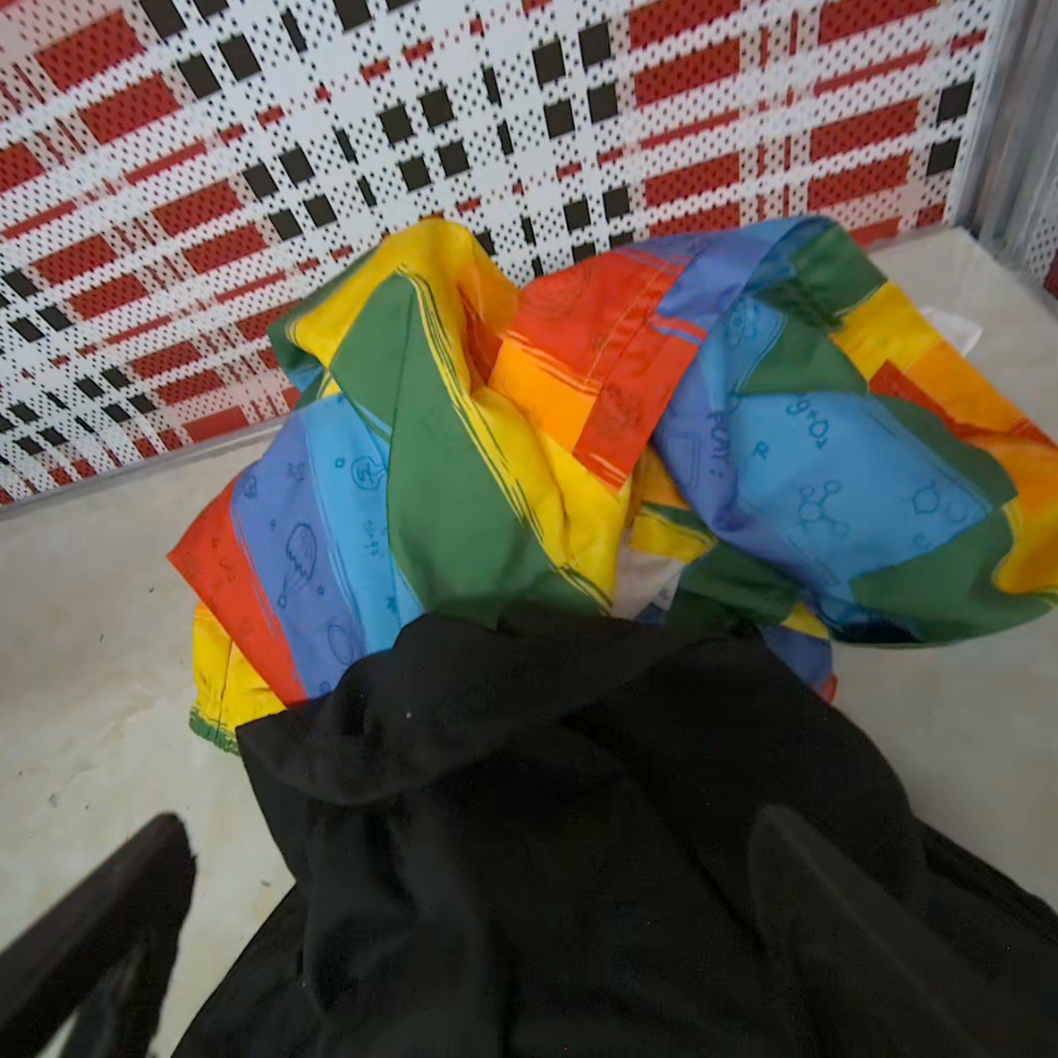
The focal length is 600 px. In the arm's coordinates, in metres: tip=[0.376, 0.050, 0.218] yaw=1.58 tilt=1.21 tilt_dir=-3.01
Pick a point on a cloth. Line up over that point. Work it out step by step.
Cloth: pixel (697, 429)
Spot straight below the gripper: (573, 939)
Offset right in the picture ≈ 0.065 m
Offset up in the picture ≈ 0.140 m
Picture right, in the arm's axes = (cos(yaw), sin(yaw)) = (cos(1.58), sin(1.58)) = (-0.009, 1.000)
Picture up, in the arm's axes = (-sin(yaw), cos(yaw)) = (-1.000, -0.009)
Move = offset right × picture right + offset up × picture up = 0.065 × (-0.009, 1.000) + 0.140 × (-1.000, -0.009) = (-0.141, 0.064) m
Goal = tip + move = (0.376, 0.050) + (-0.141, 0.064) = (0.235, 0.114) m
Distance to move = √((-0.141)² + 0.064²) = 0.155 m
Lined up already (within 0.02 m)? 0.155 ≥ 0.02, so no
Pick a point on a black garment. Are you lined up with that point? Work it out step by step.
Black garment: pixel (607, 850)
Spot straight below the gripper: (573, 939)
Offset right in the picture ≈ 0.012 m
Offset up in the picture ≈ 0.019 m
Picture right, in the arm's axes = (cos(yaw), sin(yaw)) = (cos(1.58), sin(1.58)) = (-0.009, 1.000)
Picture up, in the arm's axes = (-sin(yaw), cos(yaw)) = (-1.000, -0.009)
Move = offset right × picture right + offset up × picture up = 0.012 × (-0.009, 1.000) + 0.019 × (-1.000, -0.009) = (-0.019, 0.012) m
Goal = tip + move = (0.376, 0.050) + (-0.019, 0.012) = (0.357, 0.062) m
Distance to move = √((-0.019)² + 0.012²) = 0.022 m
Lined up (within 0.02 m)? 0.022 ≥ 0.02, so no
